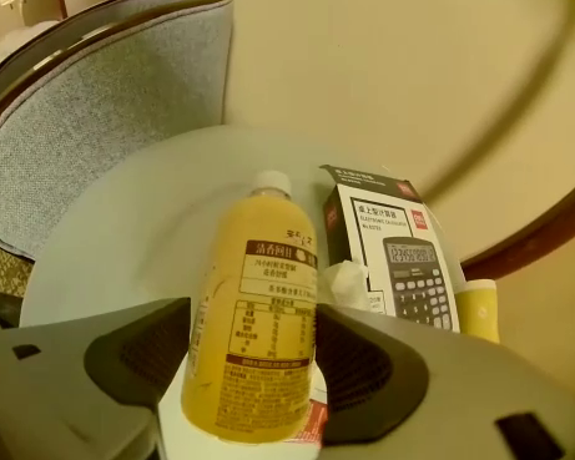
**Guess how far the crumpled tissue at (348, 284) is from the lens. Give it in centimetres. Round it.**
13 centimetres

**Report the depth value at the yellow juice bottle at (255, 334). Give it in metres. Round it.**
0.07 metres

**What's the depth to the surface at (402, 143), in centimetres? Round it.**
46 centimetres

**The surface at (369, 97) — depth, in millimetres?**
399 millimetres

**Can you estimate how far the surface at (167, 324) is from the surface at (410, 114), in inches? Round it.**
23 inches

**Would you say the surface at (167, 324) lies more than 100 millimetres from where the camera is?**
No

